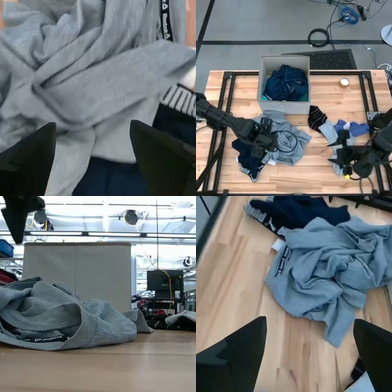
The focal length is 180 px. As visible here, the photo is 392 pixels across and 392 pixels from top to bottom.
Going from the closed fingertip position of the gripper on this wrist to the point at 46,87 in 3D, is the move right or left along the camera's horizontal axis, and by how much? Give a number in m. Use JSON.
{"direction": "left", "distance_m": 0.053}

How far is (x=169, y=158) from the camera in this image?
0.236 ft

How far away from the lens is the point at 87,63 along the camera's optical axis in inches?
6.85

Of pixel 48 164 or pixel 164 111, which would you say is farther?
pixel 164 111

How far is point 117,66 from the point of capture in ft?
0.592

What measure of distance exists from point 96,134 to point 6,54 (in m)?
0.137

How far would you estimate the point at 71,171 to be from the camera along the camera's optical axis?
205 millimetres

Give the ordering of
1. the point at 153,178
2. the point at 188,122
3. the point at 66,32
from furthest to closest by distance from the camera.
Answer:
the point at 188,122
the point at 66,32
the point at 153,178

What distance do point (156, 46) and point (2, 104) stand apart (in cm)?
17.3

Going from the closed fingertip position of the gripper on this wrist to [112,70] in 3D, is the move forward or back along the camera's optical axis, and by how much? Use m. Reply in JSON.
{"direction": "forward", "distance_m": 0.071}

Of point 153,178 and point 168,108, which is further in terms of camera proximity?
point 168,108

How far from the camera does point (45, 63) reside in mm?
174

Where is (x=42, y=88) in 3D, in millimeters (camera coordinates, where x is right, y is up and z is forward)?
(-59, 10, 183)

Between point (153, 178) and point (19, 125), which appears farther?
point (19, 125)

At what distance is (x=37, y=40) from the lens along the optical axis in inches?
6.83

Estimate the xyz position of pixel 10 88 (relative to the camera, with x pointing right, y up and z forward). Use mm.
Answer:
(-97, 11, 186)

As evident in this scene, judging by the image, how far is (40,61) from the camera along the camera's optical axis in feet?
0.587

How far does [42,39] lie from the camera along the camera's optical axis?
0.571ft

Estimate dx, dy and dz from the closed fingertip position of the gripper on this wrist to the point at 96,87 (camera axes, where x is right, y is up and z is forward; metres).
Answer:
(-0.001, 0.031, 0.075)

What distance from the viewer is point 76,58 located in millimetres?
173

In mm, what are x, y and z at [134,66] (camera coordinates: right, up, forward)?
(36, 31, 180)

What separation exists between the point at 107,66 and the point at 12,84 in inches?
4.10

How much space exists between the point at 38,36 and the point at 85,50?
49mm

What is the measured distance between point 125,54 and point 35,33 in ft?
0.308

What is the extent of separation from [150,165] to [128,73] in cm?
11.1

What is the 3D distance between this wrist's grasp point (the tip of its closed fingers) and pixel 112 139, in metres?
0.103

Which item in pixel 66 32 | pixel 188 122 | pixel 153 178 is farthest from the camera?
pixel 188 122
